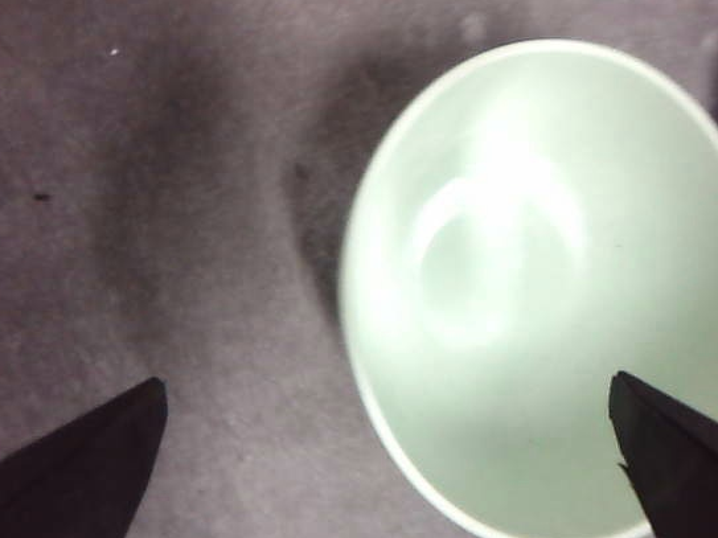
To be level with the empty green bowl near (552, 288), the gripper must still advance 0.09m.
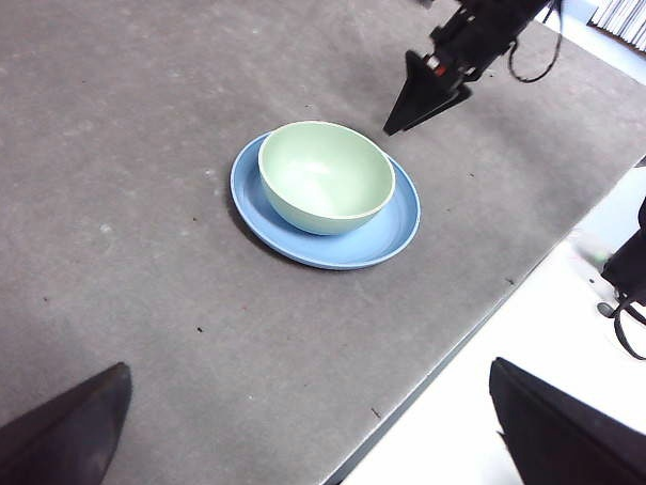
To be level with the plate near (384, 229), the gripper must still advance 0.38m.
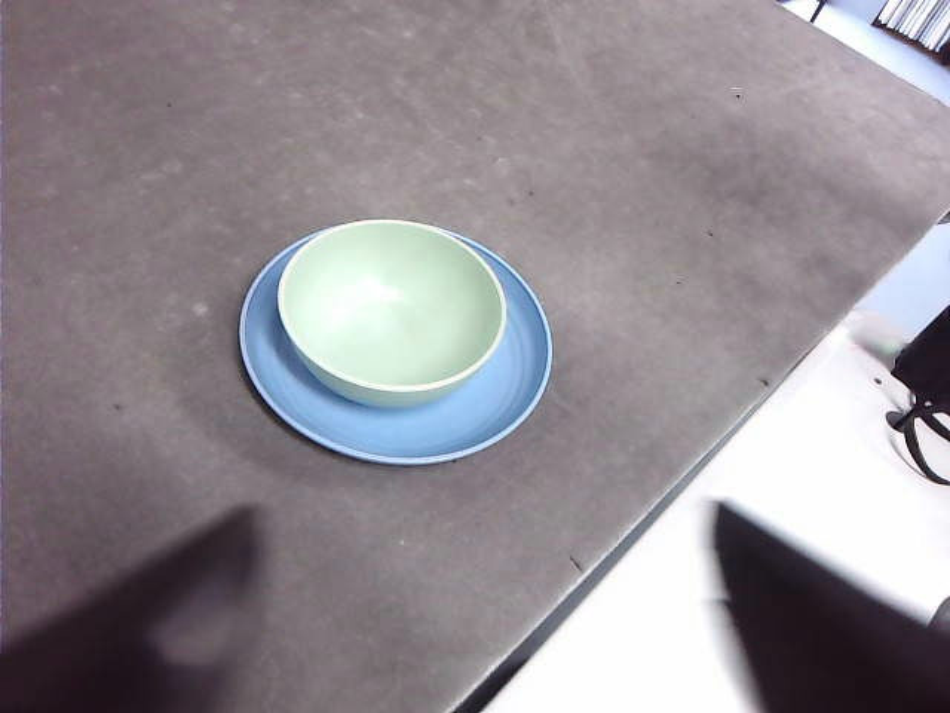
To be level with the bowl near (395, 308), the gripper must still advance 0.34m.
